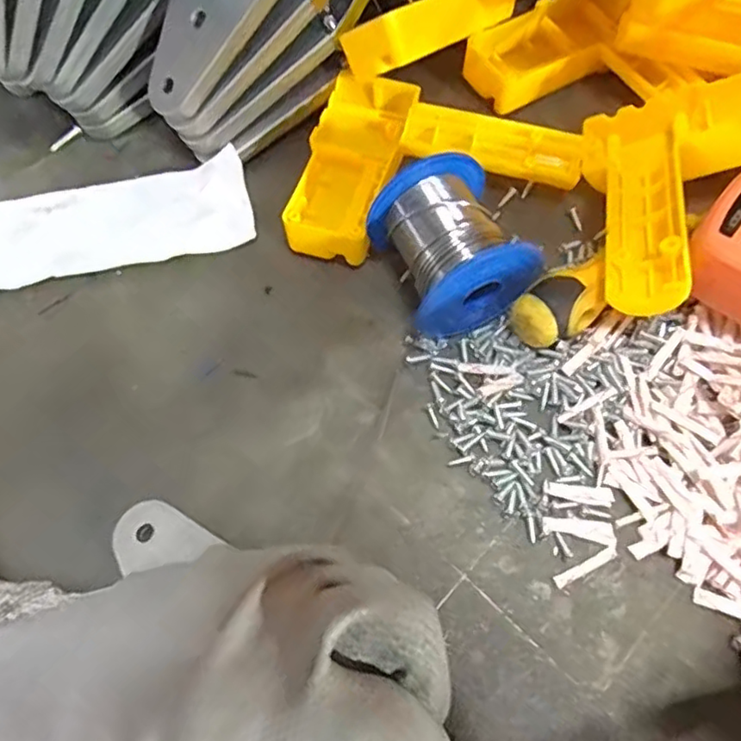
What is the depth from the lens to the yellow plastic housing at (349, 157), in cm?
33.9
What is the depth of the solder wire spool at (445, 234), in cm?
29.3
